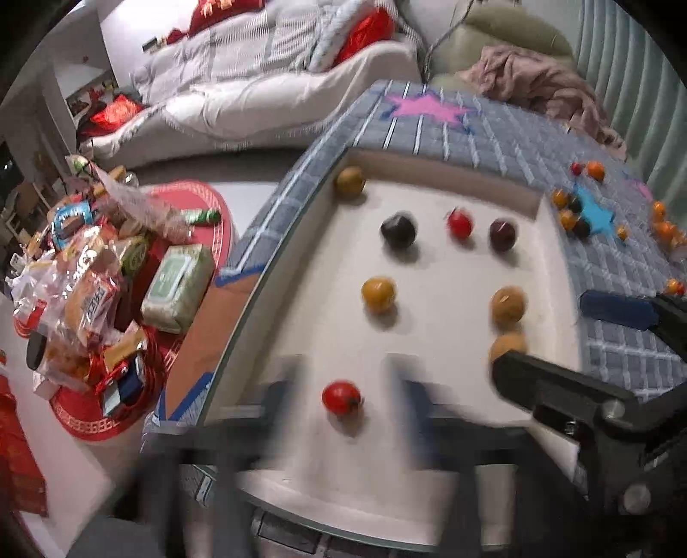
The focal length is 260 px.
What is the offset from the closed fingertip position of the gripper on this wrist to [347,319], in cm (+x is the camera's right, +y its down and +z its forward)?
(0.1, -1.8, 4.1)

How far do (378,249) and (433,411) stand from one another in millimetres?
145

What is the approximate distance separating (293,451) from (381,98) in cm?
54.5

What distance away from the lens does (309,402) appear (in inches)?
5.72

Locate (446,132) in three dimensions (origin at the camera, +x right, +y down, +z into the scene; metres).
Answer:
(0.147, -0.238, 0.319)

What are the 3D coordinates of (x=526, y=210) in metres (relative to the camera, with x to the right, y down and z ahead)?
(0.186, -0.086, 0.218)

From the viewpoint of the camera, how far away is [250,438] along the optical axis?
0.217ft

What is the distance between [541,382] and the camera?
6.2 centimetres

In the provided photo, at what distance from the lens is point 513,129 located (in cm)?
34.6

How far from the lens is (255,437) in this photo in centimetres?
6.7

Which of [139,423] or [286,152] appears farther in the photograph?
[286,152]

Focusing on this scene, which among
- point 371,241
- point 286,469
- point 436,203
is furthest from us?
point 436,203

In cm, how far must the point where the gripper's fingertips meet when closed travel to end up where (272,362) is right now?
5.5

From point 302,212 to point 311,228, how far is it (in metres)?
0.020

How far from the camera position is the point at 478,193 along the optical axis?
0.228m

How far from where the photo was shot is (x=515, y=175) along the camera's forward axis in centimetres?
26.1

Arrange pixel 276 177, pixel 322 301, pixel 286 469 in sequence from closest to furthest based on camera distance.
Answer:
pixel 286 469, pixel 322 301, pixel 276 177

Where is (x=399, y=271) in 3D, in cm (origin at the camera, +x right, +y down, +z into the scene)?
(3.9, -1.6, 18.9)

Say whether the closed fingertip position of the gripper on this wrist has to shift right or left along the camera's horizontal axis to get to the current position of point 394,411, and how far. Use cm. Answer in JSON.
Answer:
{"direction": "right", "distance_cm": 2.8}

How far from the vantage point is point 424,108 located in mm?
379

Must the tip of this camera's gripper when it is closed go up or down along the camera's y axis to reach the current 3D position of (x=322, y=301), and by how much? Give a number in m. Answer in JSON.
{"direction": "up", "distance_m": 0.029}

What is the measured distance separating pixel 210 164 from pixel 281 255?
1.621 meters

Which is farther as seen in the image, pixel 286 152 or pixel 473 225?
pixel 286 152

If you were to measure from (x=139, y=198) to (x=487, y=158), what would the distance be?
0.630m

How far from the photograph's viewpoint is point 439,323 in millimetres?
166

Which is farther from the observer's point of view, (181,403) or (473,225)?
(473,225)

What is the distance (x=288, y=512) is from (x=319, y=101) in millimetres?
1117
